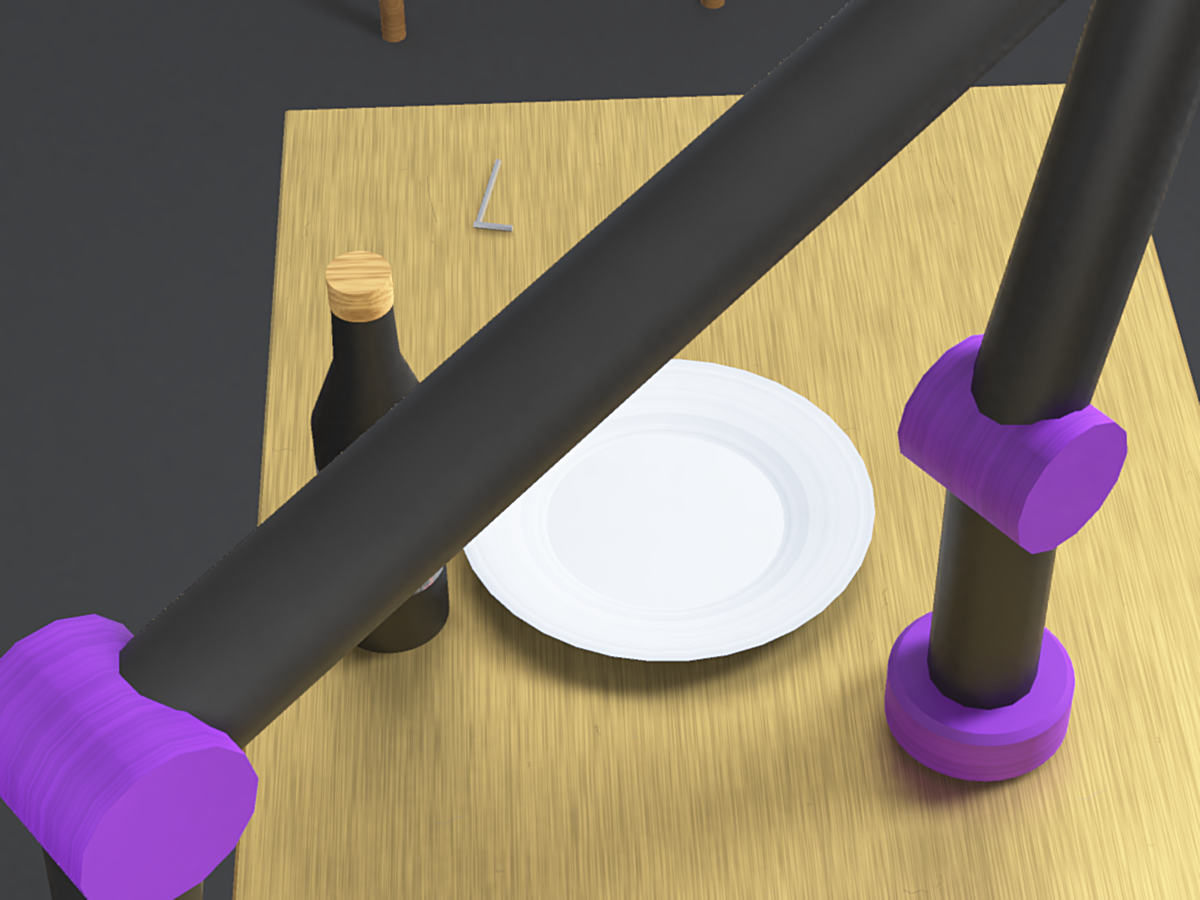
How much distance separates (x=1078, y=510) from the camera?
47.89 inches

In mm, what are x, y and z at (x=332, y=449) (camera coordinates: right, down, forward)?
(-127, 0, 1294)

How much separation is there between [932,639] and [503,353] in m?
0.441

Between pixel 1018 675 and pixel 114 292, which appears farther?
pixel 114 292

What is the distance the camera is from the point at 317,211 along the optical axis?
1.636 metres

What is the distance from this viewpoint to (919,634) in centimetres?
134.7

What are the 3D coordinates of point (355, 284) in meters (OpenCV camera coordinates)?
(-0.111, -0.075, 1.240)

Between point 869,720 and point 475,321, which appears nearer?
point 869,720

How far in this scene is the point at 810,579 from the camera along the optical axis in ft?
4.603

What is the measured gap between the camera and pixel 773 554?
1.428 m

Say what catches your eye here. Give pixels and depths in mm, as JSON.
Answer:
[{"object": "hex key", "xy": [485, 203], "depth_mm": 1634}]

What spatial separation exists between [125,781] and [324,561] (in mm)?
100

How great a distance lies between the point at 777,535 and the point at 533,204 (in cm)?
30.9

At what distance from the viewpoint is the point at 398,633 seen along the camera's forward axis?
4.521 ft

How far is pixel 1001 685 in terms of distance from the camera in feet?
4.268

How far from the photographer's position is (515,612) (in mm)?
1383

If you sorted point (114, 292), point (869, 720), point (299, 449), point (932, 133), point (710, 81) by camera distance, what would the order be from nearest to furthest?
point (869, 720)
point (299, 449)
point (932, 133)
point (114, 292)
point (710, 81)

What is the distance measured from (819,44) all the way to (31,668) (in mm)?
351
